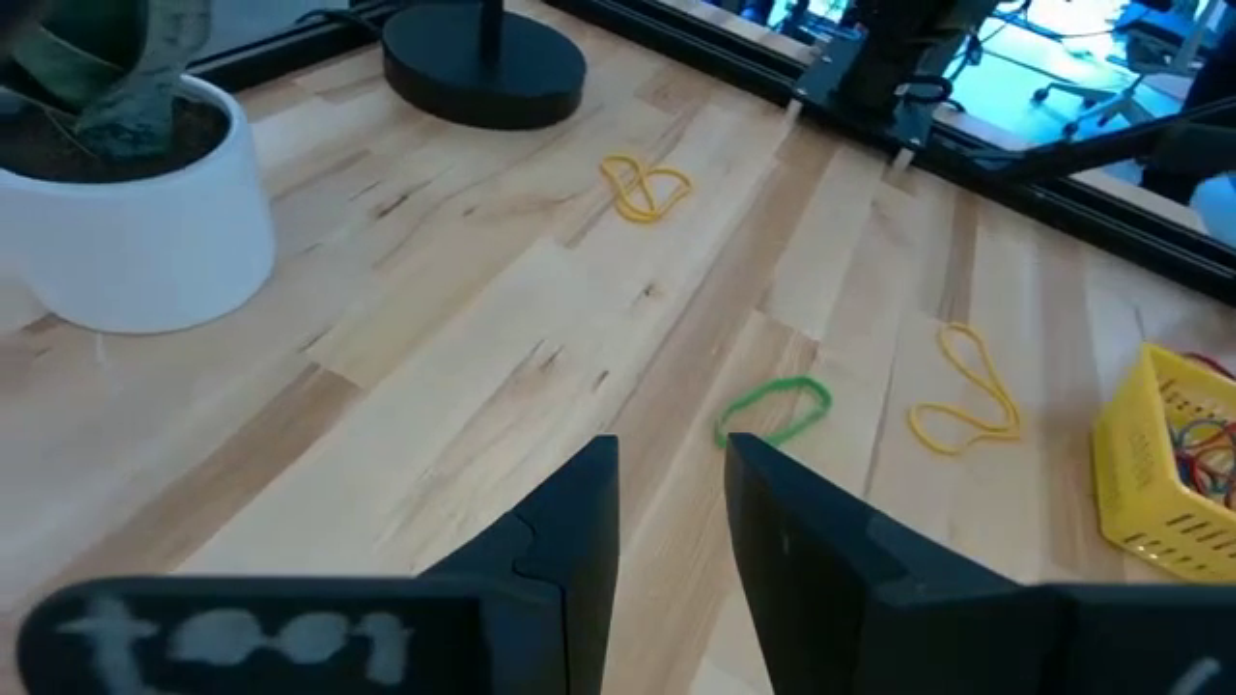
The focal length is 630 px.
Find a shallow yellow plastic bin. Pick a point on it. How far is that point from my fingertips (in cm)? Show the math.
Where the fingertips would meet: at (680, 463), depth ≈ 11.0 cm
Shallow yellow plastic bin: at (1173, 528), depth ≈ 28.8 cm
Forward = object depth - fingertip depth = 28.8 - 11.0 = 17.8 cm
Right of the fingertips ≈ 24.6 cm
Down from the fingertips ≈ 6.2 cm
Distance = √(forward² + right² + down²) = √(17.8² + 24.6² + 6.2²) = 31.0 cm
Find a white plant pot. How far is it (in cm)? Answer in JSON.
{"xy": [140, 257], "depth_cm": 24.5}
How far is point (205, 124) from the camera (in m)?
0.27
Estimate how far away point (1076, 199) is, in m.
0.56
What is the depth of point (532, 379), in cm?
30.5
